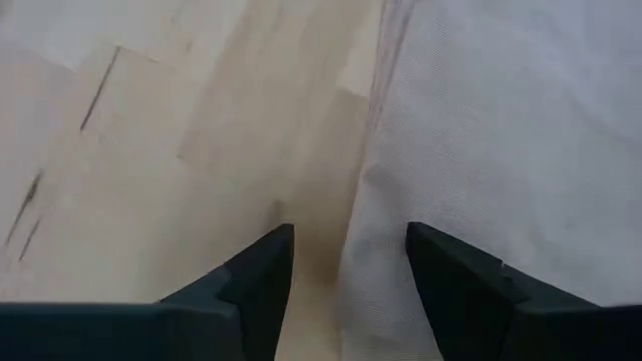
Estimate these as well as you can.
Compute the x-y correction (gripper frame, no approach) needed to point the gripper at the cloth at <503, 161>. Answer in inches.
It's 2.2 inches right and 0.9 inches up.

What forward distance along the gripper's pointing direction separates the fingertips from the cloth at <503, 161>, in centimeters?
1.7 centimeters more.

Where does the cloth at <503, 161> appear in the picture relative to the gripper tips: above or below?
The cloth at <503, 161> appears above the gripper tips in the picture.

